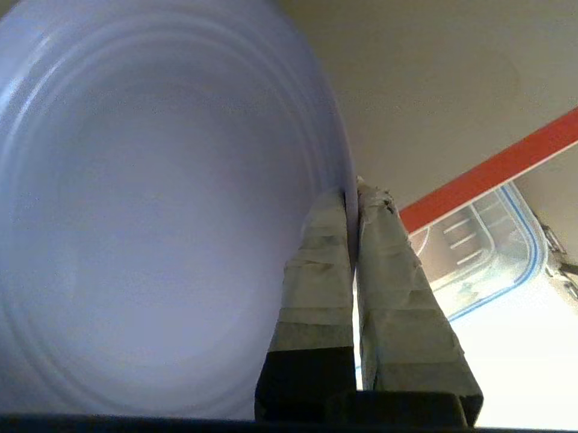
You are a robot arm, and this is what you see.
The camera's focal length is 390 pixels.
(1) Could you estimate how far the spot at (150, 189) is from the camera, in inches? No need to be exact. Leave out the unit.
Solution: 8
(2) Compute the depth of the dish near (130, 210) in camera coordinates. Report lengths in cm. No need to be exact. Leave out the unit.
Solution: 20
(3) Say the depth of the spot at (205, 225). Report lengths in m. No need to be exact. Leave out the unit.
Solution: 0.18
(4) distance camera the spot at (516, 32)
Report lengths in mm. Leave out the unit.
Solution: 137
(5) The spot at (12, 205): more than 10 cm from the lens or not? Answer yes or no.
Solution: Yes
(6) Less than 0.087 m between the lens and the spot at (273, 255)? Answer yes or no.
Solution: No
